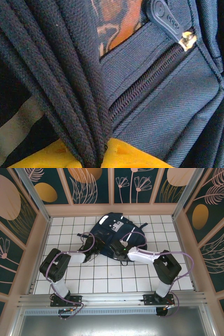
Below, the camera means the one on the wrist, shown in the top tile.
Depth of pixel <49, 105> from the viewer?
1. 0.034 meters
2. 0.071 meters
2. 0.071 meters
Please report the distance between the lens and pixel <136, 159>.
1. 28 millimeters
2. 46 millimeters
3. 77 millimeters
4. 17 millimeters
3. 77 millimeters
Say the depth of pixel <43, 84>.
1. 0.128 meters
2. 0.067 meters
2. 0.067 meters
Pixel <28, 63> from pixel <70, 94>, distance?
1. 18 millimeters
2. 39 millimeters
1. 18 millimeters
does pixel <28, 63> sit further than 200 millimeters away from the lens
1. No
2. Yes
1. No
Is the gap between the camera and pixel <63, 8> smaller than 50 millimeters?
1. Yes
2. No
2. No
